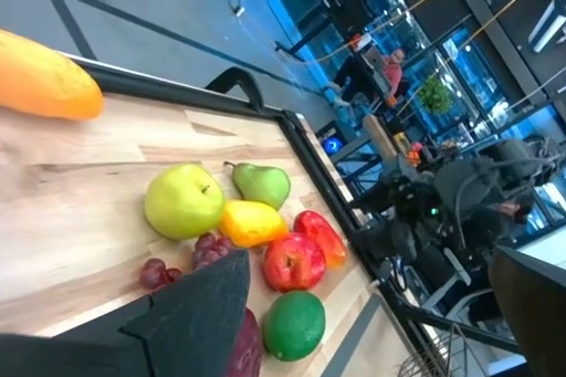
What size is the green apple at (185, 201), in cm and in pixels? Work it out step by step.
Physical size: about 7.5 cm
Opposite edges: (145, 201), (223, 201)
Apparent size = 223 - 145 = 78 px
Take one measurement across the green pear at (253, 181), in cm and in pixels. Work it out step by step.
Physical size: about 8.5 cm
Opposite edges: (232, 174), (288, 192)
Apparent size = sqrt((288 - 232)^2 + (192 - 174)^2) = 59 px
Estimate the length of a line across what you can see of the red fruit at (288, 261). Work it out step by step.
Physical size: about 7.9 cm
Opposite edges: (264, 265), (324, 257)
Apparent size = sqrt((324 - 264)^2 + (265 - 257)^2) = 61 px
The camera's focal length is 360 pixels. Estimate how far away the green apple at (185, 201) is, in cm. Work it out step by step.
Depth = focal length * physical size / apparent size = 360 * 7.5 / 78 = 34.6 cm
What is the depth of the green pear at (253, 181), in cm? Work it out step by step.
Depth = focal length * physical size / apparent size = 360 * 8.5 / 59 = 51.9 cm
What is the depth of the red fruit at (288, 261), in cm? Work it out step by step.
Depth = focal length * physical size / apparent size = 360 * 7.9 / 61 = 46.6 cm
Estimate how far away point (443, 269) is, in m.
2.205
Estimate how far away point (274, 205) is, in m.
0.519
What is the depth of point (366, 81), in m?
4.043
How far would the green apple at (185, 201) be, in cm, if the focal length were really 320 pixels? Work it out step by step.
Depth = focal length * physical size / apparent size = 320 * 7.5 / 78 = 30.8 cm
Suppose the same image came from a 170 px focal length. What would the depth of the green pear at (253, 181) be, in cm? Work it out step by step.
Depth = focal length * physical size / apparent size = 170 * 8.5 / 59 = 24.5 cm
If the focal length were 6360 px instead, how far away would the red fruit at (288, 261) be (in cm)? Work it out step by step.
Depth = focal length * physical size / apparent size = 6360 * 7.9 / 61 = 823.7 cm
